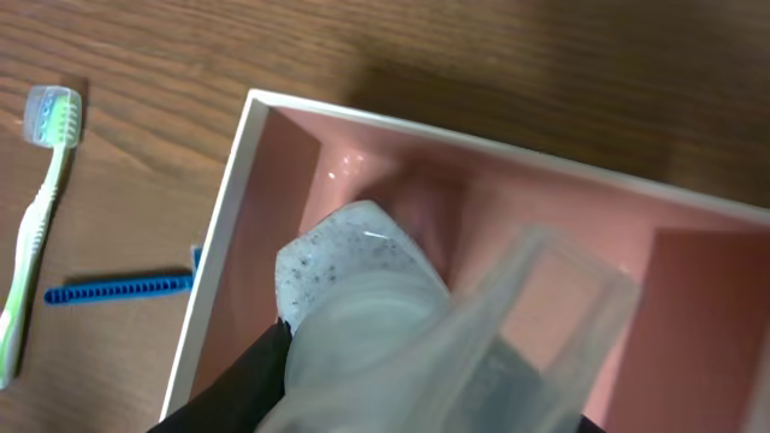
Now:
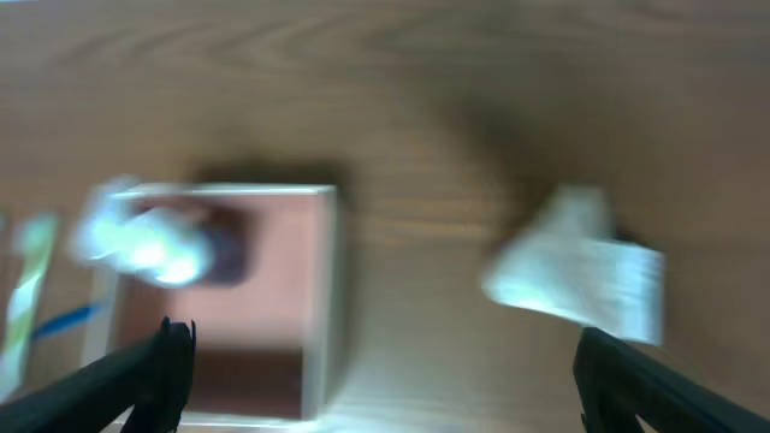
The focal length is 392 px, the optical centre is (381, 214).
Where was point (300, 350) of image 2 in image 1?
out of view
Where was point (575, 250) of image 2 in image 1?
out of view
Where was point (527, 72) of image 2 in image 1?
out of view
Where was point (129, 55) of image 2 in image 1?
out of view
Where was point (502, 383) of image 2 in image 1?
out of view
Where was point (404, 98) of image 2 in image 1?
out of view
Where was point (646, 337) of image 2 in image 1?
out of view
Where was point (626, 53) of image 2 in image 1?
out of view
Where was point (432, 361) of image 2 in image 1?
out of view
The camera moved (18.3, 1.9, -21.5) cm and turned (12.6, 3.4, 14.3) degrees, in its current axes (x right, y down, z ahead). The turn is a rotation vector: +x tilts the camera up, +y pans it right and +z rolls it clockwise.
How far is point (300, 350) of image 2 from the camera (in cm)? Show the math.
Same point in image 1: out of view, so can't triangulate
Estimated depth: about 39.7 cm
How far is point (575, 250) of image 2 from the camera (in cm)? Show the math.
Same point in image 1: out of view, so can't triangulate
Estimated depth: about 37.4 cm
